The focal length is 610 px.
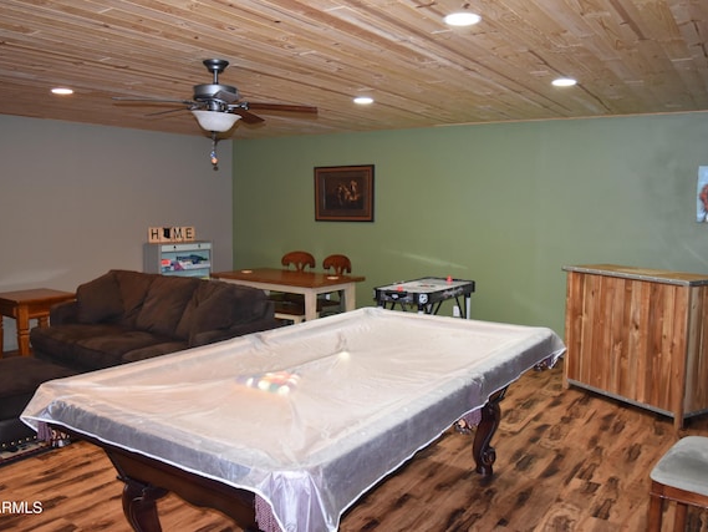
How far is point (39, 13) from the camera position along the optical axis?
8.44ft

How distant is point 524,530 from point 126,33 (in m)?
2.96

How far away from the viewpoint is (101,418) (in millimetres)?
1993

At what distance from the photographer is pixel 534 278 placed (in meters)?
5.97

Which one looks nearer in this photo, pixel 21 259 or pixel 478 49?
pixel 478 49

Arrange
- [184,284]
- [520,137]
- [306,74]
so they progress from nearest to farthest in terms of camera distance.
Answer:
[306,74] → [184,284] → [520,137]

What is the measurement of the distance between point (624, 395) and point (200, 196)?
5396 millimetres

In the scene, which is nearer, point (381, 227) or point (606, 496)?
point (606, 496)

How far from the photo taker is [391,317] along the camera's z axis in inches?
152

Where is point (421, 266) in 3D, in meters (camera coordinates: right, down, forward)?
(0.73, 0.00, 6.67)

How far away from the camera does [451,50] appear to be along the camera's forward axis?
3135mm

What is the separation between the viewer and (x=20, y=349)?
17.9ft

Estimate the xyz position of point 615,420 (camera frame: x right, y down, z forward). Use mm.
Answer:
(1805, 1065, 4236)

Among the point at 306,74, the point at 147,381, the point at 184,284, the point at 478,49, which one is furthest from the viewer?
the point at 184,284

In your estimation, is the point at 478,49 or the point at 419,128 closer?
the point at 478,49

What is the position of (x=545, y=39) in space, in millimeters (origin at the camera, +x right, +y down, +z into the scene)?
(913, -1079, 2921)

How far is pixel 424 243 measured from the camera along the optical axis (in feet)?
21.7

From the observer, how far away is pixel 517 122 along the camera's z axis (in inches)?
233

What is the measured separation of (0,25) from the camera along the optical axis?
9.03 feet

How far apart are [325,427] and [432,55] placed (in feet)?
7.01

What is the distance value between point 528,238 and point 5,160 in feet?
16.7

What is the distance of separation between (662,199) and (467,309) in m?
1.93

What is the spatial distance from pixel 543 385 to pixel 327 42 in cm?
337
